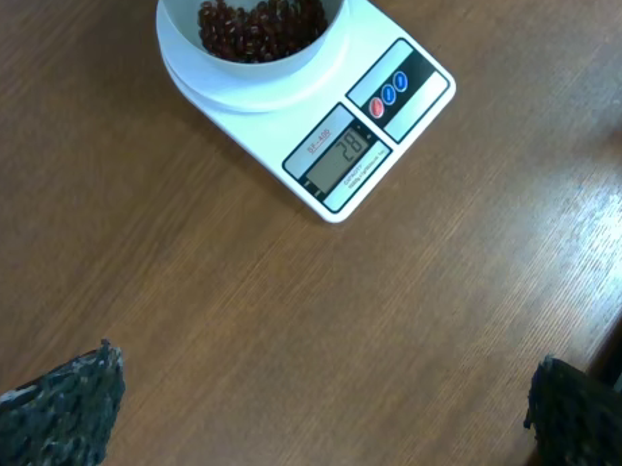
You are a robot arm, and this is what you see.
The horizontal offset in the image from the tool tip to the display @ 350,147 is 1.3 centimetres right.
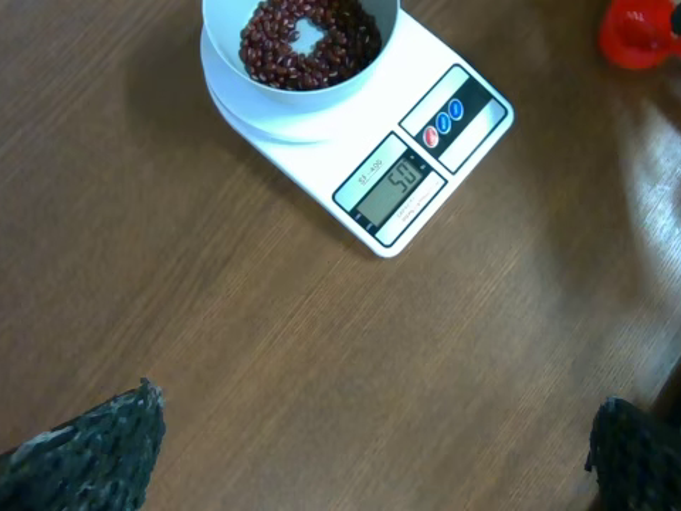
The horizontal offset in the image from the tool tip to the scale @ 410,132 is 1.9 centimetres right.
